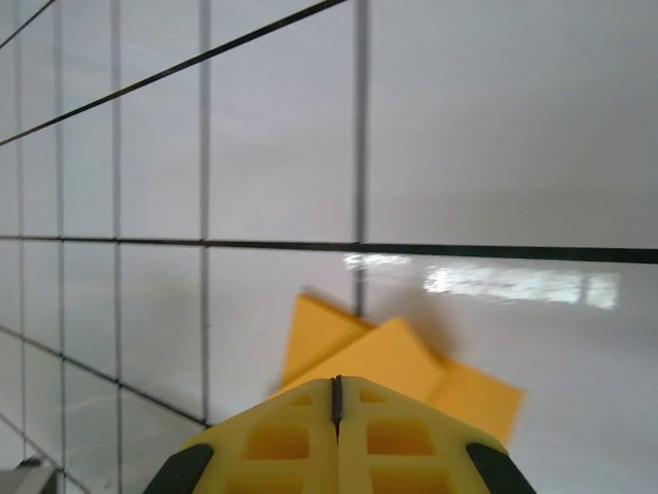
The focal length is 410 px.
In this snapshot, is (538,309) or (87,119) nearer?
(538,309)

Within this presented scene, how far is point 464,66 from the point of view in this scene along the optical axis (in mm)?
133

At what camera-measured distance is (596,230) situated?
0.112 metres

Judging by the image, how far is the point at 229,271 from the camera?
0.207m

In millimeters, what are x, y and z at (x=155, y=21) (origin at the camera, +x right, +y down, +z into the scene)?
(-105, -140, 244)

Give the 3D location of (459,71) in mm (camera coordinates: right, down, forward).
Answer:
(43, -60, 134)

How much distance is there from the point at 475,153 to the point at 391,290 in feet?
0.184

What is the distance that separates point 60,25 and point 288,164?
0.955 ft

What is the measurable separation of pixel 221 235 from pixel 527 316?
148mm

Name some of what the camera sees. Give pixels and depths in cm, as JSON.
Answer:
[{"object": "blurred paper", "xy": [411, 355], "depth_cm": 14.0}]

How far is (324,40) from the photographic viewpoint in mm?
167

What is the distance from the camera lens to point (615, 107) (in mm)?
108

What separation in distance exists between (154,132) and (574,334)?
0.790 feet

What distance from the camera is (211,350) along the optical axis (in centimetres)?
21.8

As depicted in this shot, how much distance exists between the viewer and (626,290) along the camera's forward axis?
0.355 ft

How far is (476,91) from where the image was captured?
0.428 feet

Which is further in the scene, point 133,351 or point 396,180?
point 133,351

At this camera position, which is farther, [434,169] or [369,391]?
[434,169]
